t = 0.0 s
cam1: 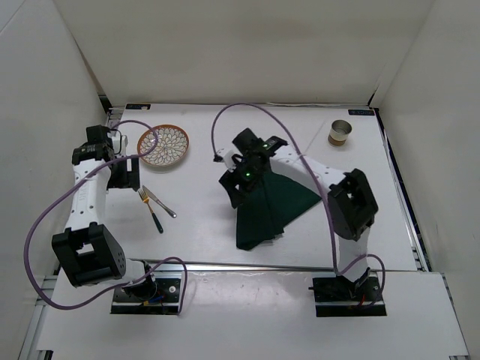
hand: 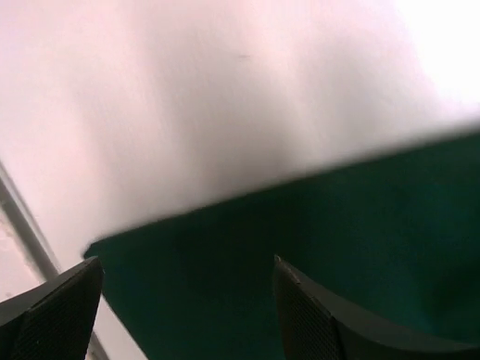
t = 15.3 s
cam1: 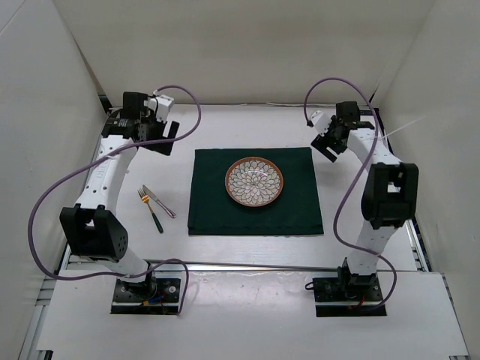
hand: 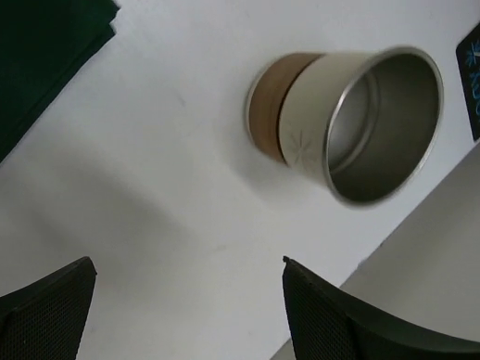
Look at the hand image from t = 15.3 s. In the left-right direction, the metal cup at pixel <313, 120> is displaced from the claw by 2.3 inches to the right.
